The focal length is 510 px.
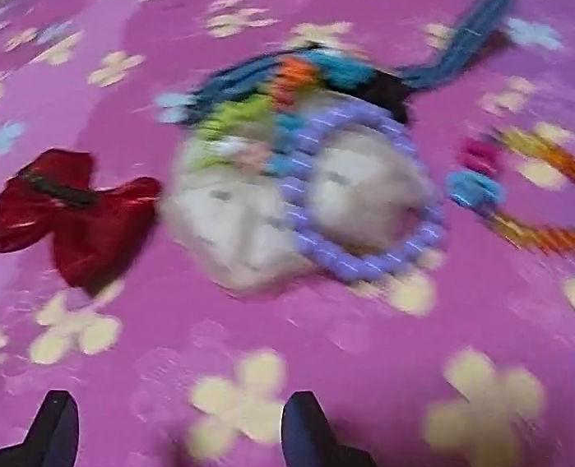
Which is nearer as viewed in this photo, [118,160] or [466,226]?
[466,226]

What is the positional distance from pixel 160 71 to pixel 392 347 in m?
0.248

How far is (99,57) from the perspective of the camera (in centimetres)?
36.2

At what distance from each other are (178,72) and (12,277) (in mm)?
174

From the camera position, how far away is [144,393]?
17.6cm

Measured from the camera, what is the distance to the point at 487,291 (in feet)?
0.583

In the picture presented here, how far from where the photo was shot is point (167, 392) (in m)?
0.175

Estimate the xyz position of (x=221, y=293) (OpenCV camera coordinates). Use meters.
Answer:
(-0.026, 0.024, 0.200)

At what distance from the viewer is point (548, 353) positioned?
0.517 ft

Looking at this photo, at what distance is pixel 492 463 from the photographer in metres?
0.139

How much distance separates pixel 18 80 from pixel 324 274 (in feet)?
1.066

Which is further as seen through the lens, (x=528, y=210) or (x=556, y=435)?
(x=528, y=210)

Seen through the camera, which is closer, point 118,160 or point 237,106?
point 237,106

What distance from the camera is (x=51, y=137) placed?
1.010 feet

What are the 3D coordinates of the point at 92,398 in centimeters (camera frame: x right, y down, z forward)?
(-7.4, 6.4, 17.8)

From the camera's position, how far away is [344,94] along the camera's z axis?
0.203 m

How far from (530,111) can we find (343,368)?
0.166 metres
